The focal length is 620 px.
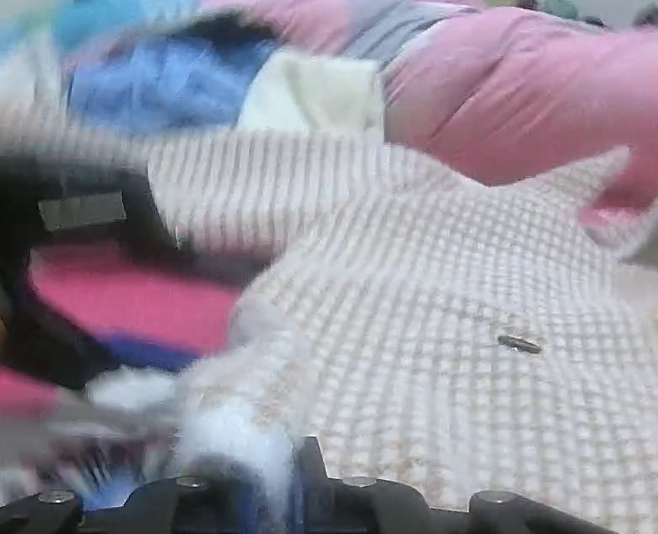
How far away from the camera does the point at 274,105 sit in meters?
0.674

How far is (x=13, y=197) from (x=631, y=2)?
2.459 meters

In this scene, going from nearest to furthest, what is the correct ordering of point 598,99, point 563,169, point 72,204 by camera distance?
point 72,204
point 563,169
point 598,99

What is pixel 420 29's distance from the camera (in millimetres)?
785

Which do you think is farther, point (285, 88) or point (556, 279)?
point (285, 88)

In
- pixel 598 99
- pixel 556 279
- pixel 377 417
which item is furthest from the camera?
pixel 598 99

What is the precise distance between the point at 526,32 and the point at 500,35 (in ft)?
0.134

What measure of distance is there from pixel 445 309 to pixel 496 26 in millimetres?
508

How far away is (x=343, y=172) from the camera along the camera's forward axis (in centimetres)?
57.6

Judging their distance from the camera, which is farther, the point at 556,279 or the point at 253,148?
the point at 253,148

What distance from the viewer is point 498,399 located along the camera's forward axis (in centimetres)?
32.6

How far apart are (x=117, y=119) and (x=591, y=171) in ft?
1.600

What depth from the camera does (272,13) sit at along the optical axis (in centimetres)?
75.8

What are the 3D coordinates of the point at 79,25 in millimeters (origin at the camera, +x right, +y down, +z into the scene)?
(-350, -352, 813)

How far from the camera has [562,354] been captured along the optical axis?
387 millimetres

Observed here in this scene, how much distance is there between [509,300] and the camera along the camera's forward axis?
1.468 feet

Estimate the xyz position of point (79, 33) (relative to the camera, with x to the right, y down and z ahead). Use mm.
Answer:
(-346, -336, 805)

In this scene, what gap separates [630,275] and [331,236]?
0.281 m

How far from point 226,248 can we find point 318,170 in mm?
124

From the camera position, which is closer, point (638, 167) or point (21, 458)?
point (21, 458)

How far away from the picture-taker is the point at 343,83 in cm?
73.2

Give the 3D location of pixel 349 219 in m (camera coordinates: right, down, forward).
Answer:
(0.017, -0.039, 0.517)

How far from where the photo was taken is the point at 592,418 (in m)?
0.306
